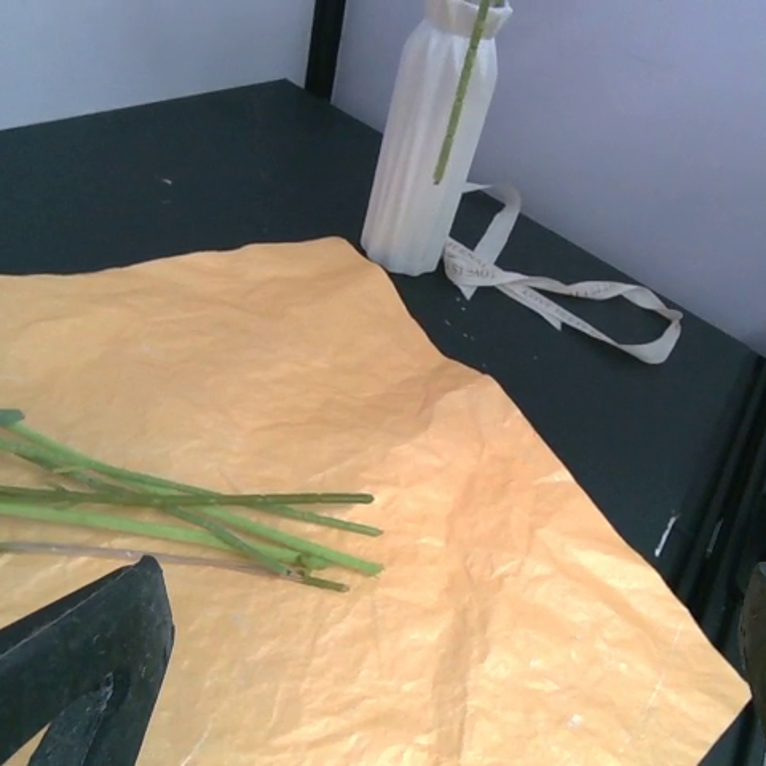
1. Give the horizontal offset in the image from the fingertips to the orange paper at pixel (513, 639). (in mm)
32 mm to the right to line up with the orange paper.
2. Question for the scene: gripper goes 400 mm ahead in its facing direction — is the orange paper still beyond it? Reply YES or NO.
NO
